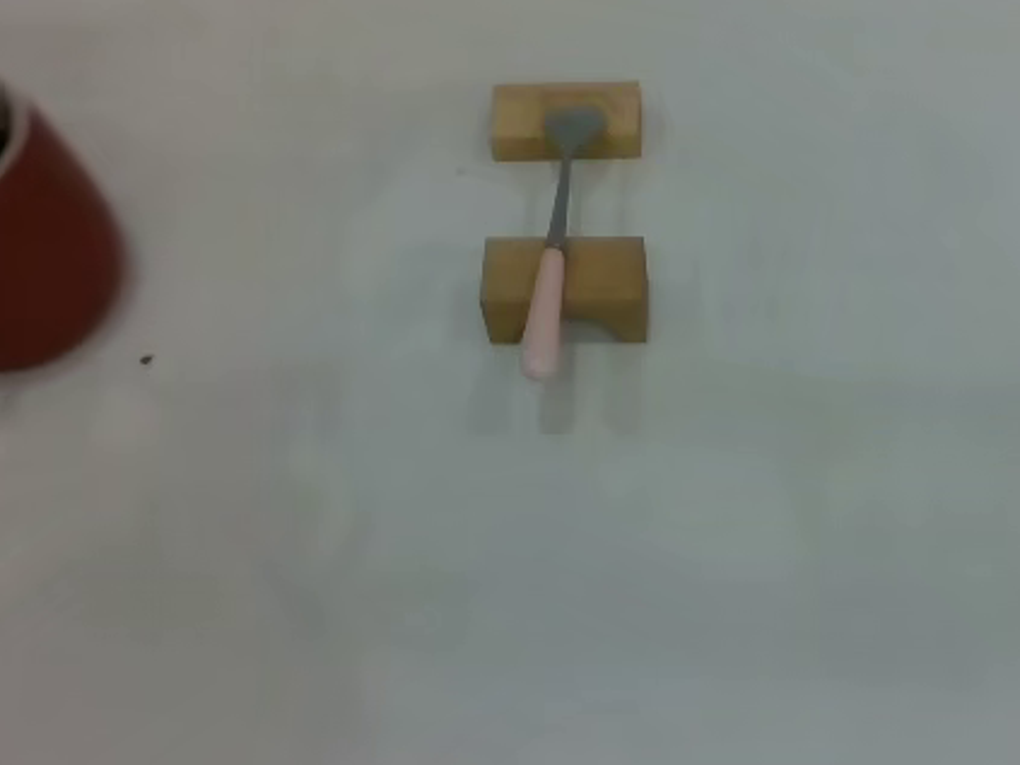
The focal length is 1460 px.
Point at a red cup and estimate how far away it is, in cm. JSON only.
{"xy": [20, 225], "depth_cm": 49.8}
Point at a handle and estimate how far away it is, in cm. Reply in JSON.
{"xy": [541, 339], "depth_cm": 52.3}
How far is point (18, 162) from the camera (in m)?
0.486
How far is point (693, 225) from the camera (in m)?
0.579
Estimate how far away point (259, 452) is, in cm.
53.5
